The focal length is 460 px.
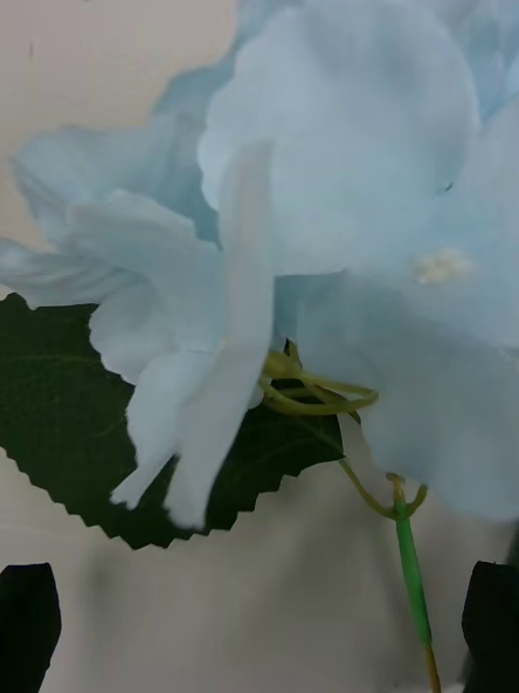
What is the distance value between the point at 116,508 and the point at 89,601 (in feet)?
0.101

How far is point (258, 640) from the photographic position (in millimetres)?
148

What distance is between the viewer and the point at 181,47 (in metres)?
0.145

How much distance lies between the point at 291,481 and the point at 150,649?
0.068 meters

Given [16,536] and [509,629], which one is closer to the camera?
[509,629]

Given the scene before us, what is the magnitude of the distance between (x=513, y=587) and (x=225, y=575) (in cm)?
8.9

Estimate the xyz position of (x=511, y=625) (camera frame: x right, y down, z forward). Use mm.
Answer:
(46, 52, 83)

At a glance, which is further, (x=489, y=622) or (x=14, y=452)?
(x=14, y=452)

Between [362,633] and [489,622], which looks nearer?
[489,622]

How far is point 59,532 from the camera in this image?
0.137m

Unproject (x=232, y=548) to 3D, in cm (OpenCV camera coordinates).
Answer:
(-0.9, 6.5, 14.7)

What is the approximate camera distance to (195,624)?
14.4cm

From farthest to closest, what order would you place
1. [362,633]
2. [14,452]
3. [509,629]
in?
[362,633] → [14,452] → [509,629]

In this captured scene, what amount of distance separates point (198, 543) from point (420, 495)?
0.077 metres

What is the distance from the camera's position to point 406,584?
0.517 ft

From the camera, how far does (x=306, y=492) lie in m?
0.151

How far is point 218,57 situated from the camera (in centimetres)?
14.6

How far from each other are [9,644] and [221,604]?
7.8 centimetres

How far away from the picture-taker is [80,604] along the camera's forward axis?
138 mm

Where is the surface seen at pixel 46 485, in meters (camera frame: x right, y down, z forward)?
(-0.062, 0.041, 0.133)

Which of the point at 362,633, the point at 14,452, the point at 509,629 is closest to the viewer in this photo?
the point at 509,629

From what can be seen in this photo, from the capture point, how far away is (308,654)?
0.495 feet
